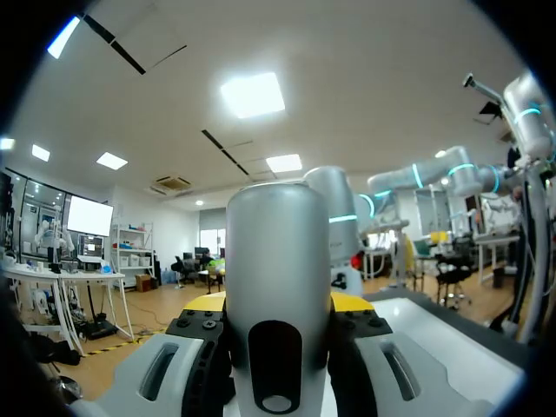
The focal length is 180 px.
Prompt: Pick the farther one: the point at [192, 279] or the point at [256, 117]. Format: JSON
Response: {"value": "point at [192, 279]"}

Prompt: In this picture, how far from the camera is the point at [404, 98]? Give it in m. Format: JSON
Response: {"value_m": 1.60}

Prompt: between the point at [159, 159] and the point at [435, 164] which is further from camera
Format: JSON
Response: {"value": "point at [159, 159]"}

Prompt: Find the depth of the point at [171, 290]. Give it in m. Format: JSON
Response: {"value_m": 3.60}

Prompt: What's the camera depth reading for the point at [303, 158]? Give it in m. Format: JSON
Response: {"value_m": 3.34}

